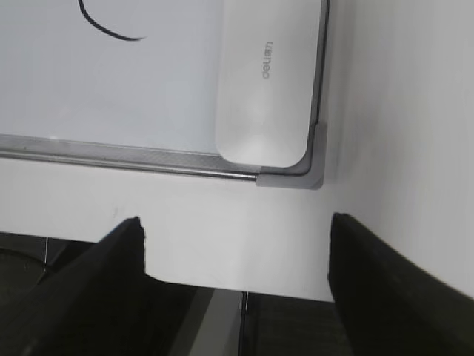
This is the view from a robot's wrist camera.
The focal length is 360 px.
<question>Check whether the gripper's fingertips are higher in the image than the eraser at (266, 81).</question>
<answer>No.</answer>
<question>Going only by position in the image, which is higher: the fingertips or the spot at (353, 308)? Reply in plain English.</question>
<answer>In the image, the fingertips appear higher than the spot at (353, 308).</answer>
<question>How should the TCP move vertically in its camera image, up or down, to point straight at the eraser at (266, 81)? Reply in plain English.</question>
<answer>As shown by the wrist cam, the gripper reaches the eraser at (266, 81) in aim by moving up.</answer>
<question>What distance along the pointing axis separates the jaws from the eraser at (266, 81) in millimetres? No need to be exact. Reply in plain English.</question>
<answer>The approach depth from the fingertips to the eraser at (266, 81) is about 136 mm.</answer>
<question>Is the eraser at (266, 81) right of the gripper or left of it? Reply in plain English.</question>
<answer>Relative to the end effector, the eraser at (266, 81) falls on the right.</answer>
